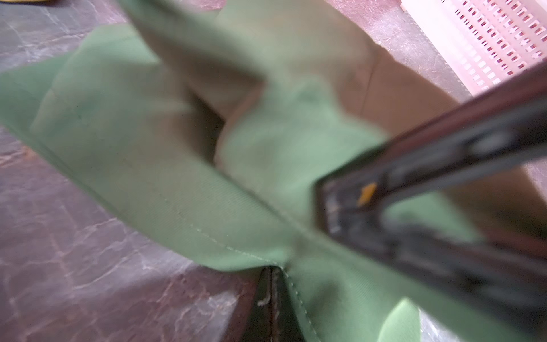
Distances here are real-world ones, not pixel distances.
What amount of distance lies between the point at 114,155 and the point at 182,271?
6.1 centimetres

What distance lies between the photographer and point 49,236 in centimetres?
7.8

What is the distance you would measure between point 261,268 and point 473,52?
0.430m

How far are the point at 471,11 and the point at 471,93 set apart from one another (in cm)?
11.1

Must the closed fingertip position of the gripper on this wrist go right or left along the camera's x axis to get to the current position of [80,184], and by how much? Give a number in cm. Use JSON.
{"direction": "left", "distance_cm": 8.5}

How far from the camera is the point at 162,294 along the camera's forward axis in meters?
0.083

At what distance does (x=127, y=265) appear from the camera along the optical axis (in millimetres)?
83

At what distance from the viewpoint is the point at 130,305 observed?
78 millimetres

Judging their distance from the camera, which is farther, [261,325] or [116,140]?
[116,140]

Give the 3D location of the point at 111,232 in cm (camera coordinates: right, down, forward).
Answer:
(-7.1, 2.6, 8.5)

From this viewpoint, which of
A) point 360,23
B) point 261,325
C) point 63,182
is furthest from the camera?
point 360,23

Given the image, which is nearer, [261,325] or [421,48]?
[261,325]

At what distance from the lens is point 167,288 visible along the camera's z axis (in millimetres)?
85

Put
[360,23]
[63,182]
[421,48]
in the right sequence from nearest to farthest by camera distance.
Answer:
1. [63,182]
2. [360,23]
3. [421,48]

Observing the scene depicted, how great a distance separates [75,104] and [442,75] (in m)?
0.445

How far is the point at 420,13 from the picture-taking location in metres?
0.346

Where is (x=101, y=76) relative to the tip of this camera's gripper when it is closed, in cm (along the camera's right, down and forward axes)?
(-8.9, -9.7, 0.7)

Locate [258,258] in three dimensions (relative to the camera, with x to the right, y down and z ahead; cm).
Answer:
(-0.7, 4.2, 9.8)

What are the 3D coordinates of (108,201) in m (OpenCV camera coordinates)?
(-0.075, 0.014, 0.088)

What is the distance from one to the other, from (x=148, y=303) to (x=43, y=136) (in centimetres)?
8.4

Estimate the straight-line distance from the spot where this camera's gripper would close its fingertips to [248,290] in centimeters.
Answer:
1.2

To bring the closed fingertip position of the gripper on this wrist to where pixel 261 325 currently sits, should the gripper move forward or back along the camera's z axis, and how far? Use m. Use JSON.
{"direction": "back", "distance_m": 0.032}

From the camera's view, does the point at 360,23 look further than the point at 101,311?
Yes

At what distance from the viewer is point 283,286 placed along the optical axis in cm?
7.9

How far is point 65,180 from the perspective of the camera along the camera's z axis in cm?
8.5

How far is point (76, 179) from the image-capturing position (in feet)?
0.285

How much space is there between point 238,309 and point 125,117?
0.338 ft
